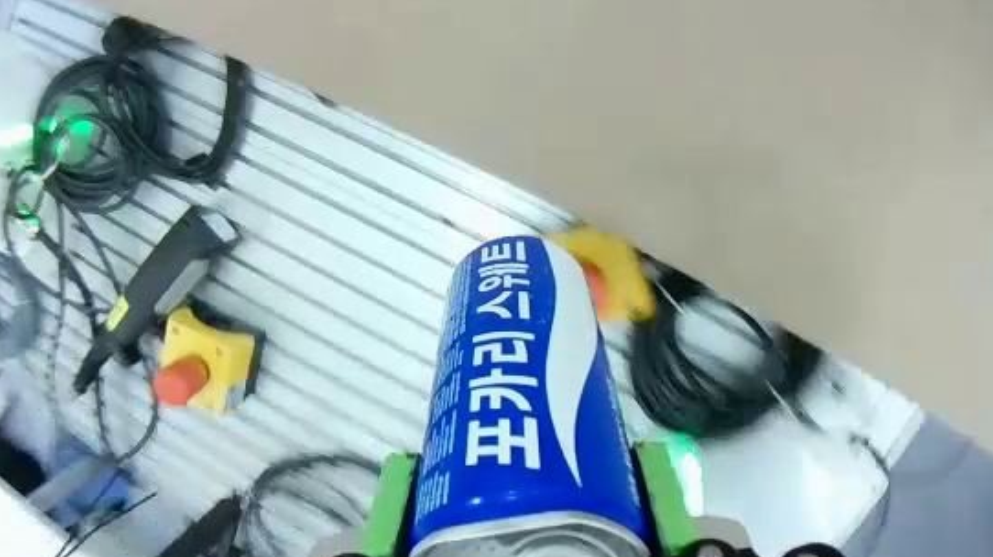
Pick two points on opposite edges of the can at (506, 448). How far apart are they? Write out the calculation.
True size ≈ 4.0 cm
Endpoints: (422, 453), (627, 441)
Size in the image = √((627 - 422)² + (453 - 441)²) = 205 px
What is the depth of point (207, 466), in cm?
64.8
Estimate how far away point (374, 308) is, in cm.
56.5
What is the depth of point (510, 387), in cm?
13.1
